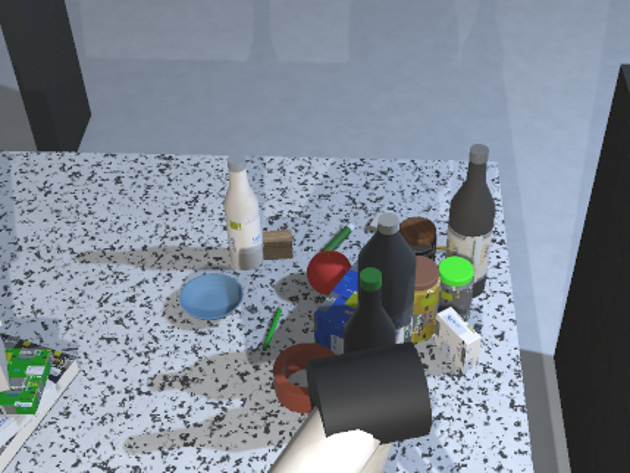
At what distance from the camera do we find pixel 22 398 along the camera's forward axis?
56.29 inches

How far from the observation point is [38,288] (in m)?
1.72

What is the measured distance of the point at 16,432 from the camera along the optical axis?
56.96 inches

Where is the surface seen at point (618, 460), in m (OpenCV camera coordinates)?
(0.559, 0.411, 1.708)

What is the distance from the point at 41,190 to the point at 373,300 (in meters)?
0.89

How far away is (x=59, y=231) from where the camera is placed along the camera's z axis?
1.83m

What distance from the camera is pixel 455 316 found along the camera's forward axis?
60.85 inches

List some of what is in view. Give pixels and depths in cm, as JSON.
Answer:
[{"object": "block", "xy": [278, 244], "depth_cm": 173.5}, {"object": "bottle", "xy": [473, 218], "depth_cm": 154.5}]

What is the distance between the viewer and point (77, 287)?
1722mm

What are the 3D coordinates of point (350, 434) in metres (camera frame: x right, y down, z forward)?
(0.033, 0.183, 0.874)

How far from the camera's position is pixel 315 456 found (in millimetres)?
867

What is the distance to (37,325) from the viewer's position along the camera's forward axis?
1.66m
